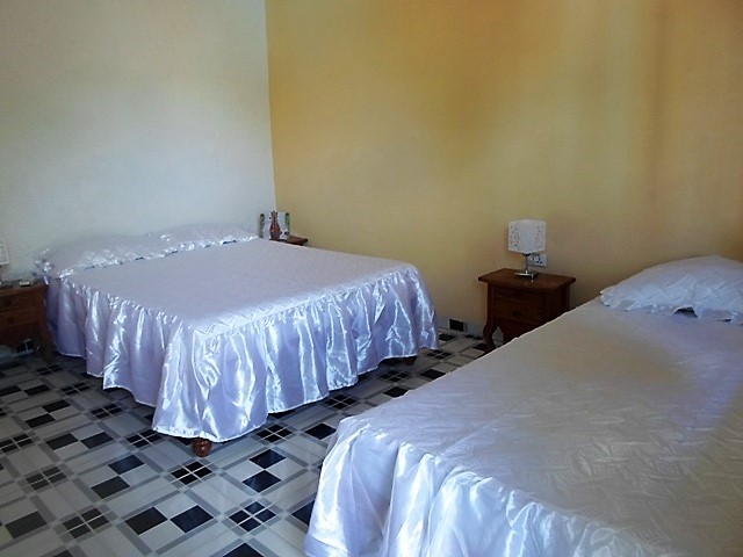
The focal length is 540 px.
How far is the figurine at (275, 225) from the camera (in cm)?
477.9
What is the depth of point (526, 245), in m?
3.16
